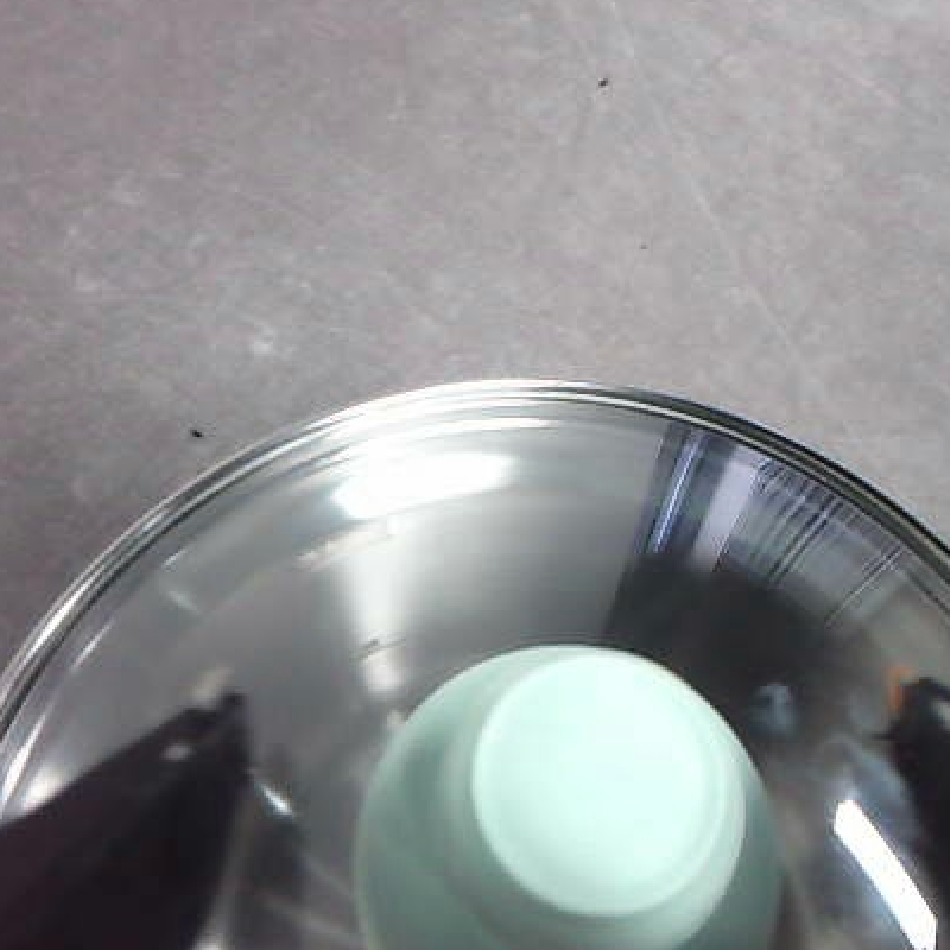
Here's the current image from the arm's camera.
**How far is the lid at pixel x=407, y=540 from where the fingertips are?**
5.2 cm.

